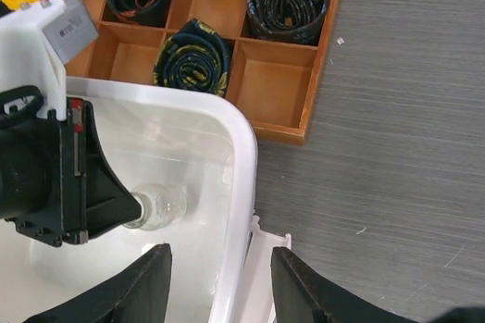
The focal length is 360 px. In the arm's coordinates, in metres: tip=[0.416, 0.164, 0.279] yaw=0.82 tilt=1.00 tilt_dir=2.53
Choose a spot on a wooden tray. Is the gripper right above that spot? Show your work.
Wooden tray: pixel (274, 76)
Going straight down, the gripper lands at: (260, 253)
Gap right in the image ≈ 0.005 m
Gap up in the image ≈ 0.199 m
Image right, in the arm's axes = (cos(yaw), sin(yaw)) = (cos(0.82), sin(0.82)) = (0.682, 0.731)
Image up, in the arm's axes = (-sin(yaw), cos(yaw)) = (-0.731, 0.682)
Move = gap right × image right + gap up × image up = 0.005 × (0.682, 0.731) + 0.199 × (-0.731, 0.682) = (-0.142, 0.139) m
Target = tip + move = (0.416, 0.164) + (-0.142, 0.139) = (0.274, 0.303) m
Distance to move = √((-0.142)² + 0.139²) = 0.199 m
Lined up (within 0.02 m)? 0.199 ≥ 0.02, so no
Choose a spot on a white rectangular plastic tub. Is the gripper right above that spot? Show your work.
White rectangular plastic tub: pixel (190, 141)
Going straight down, the gripper lands at: (260, 253)
Gap right in the image ≈ -0.067 m
Gap up in the image ≈ 0.103 m
Image right, in the arm's axes = (cos(yaw), sin(yaw)) = (cos(0.82), sin(0.82)) = (0.682, 0.731)
Image up, in the arm's axes = (-sin(yaw), cos(yaw)) = (-0.731, 0.682)
Move = gap right × image right + gap up × image up = -0.067 × (0.682, 0.731) + 0.103 × (-0.731, 0.682) = (-0.121, 0.021) m
Target = tip + move = (0.416, 0.164) + (-0.121, 0.021) = (0.295, 0.185) m
Distance to move = √((-0.121)² + 0.021²) = 0.123 m
Lined up (within 0.02 m)? 0.123 ≥ 0.02, so no
